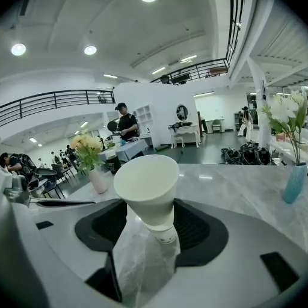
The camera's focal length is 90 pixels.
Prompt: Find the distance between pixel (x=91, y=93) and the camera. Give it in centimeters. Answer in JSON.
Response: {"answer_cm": 339.6}

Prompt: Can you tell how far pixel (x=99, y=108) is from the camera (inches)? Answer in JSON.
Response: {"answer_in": 146.0}

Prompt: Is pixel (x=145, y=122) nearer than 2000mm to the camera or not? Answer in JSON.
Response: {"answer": false}

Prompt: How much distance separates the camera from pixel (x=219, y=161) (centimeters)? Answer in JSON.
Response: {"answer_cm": 174.0}

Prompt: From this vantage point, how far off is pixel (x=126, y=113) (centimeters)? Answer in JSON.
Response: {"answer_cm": 183.0}

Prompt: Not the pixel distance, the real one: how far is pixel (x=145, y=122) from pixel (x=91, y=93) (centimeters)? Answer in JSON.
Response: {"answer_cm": 308.8}

